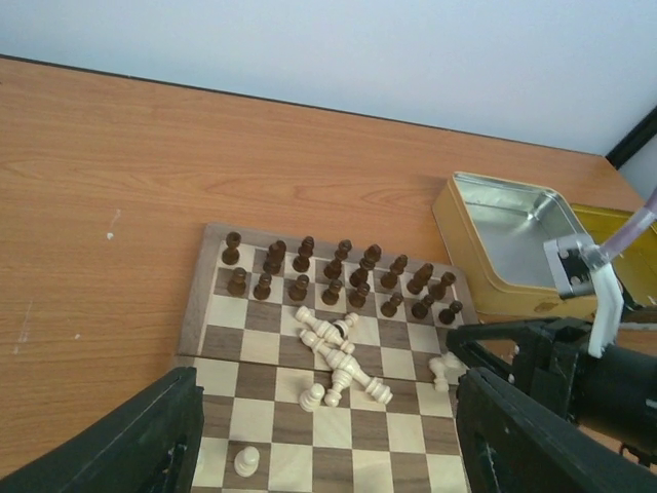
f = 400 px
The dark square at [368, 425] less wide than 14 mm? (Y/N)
N.
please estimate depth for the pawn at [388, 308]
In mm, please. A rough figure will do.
381
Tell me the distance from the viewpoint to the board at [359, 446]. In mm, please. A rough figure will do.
303
